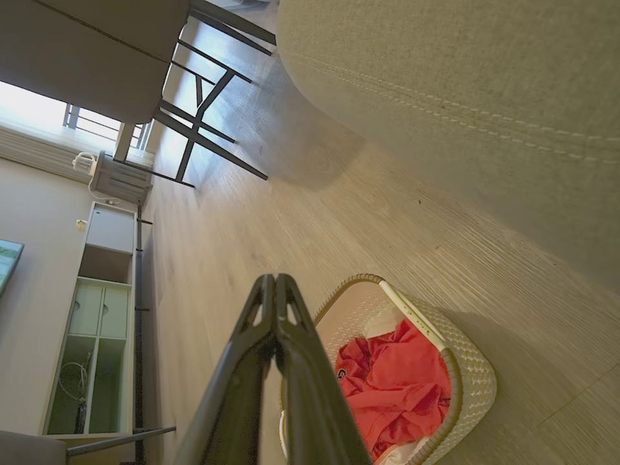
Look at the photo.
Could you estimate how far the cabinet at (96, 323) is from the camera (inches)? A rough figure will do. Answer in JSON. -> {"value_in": 64}
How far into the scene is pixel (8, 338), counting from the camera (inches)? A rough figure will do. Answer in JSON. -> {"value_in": 62}
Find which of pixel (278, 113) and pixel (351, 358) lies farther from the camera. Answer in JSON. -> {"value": "pixel (278, 113)"}
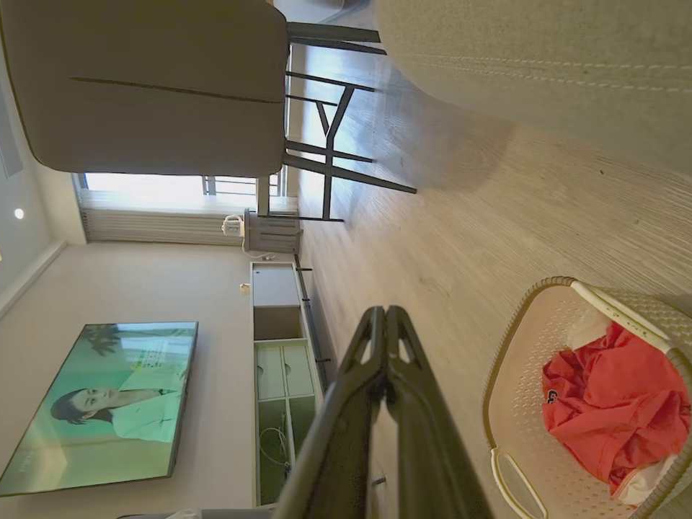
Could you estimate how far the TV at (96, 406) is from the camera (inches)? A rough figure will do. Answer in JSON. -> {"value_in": 81}
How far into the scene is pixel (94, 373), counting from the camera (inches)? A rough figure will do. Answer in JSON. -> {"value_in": 88}
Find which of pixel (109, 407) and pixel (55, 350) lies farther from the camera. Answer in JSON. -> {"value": "pixel (55, 350)"}
